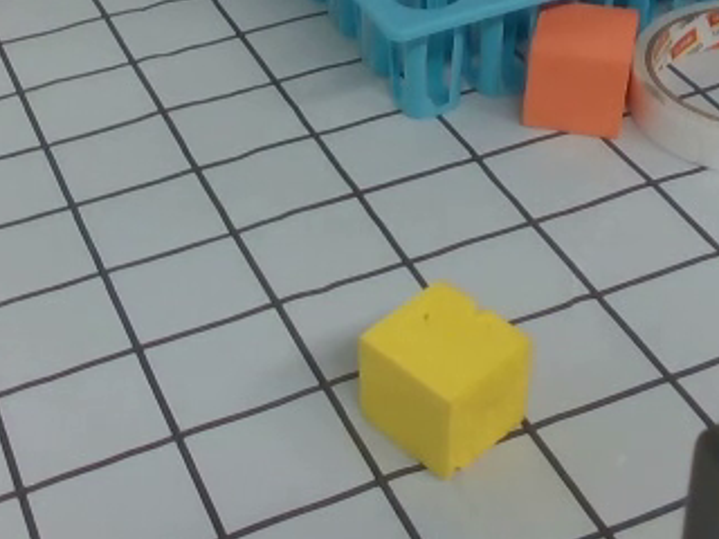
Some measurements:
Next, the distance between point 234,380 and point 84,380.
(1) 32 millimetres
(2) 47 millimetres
(2) 47 millimetres

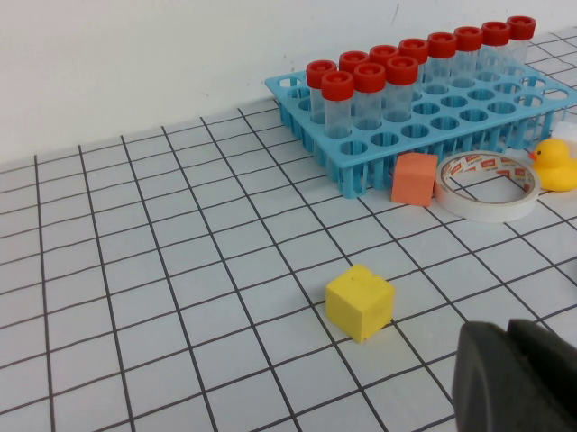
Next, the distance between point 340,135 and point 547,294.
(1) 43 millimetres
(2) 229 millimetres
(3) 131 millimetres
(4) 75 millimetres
(2) 229 millimetres

